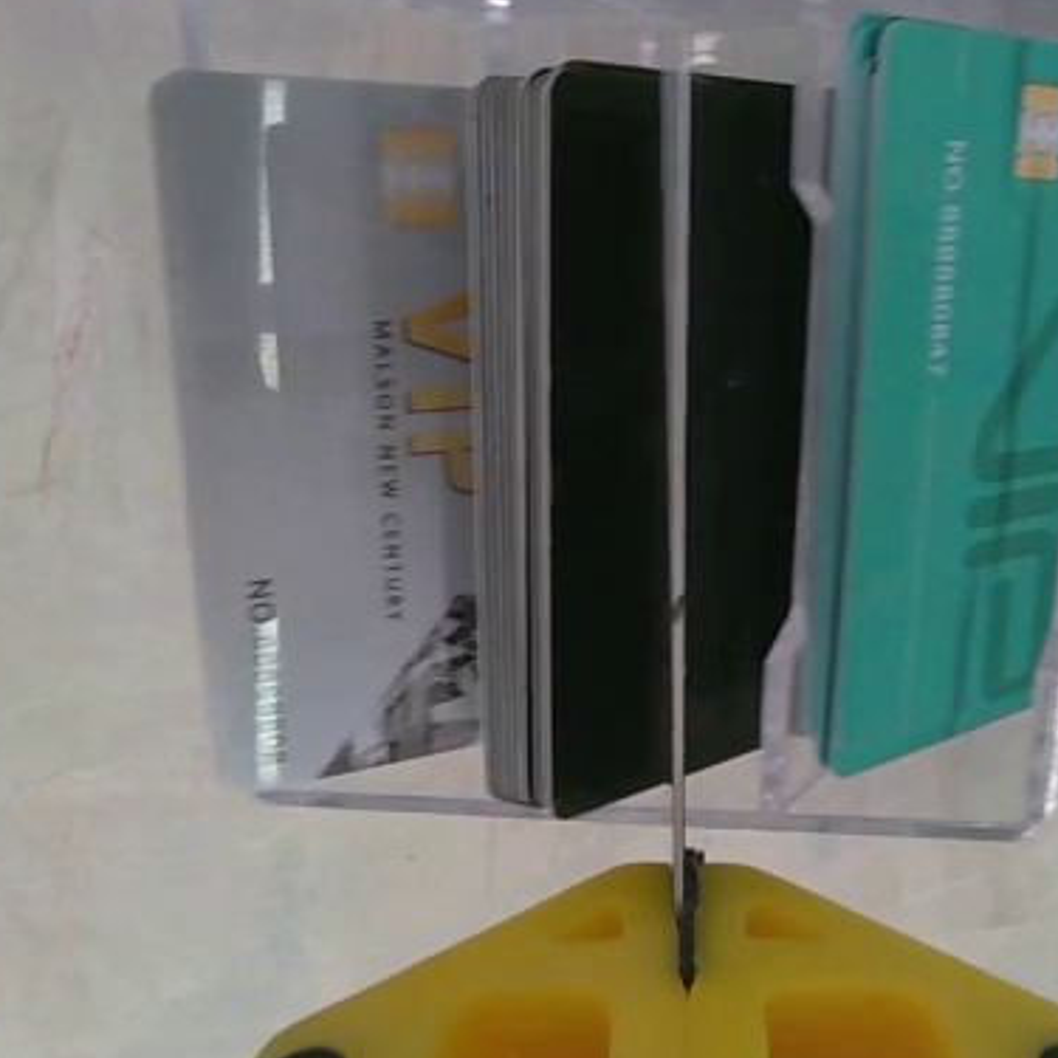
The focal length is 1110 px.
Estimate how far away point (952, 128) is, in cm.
12.4
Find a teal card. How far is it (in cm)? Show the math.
Position in the image: (980, 229)
Edges: (932, 744), (980, 32)
Size in the image = √((980 - 932)² + (744 - 32)²) = 714 px
Actual size ≈ 8.8 cm
Distance = focal length · actual size / size in the image = 1110 · 8.8 / 714 = 13.7 cm
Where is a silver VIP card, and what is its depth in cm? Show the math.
Position in the image: (317, 229)
Edges: (309, 80), (326, 773)
Size in the image = √((326 - 309)² + (773 - 80)²) = 693 px
Actual size ≈ 8.4 cm
Distance = focal length · actual size / size in the image = 1110 · 8.4 / 693 = 13.5 cm
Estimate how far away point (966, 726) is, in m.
0.151
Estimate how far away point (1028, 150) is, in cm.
13.1
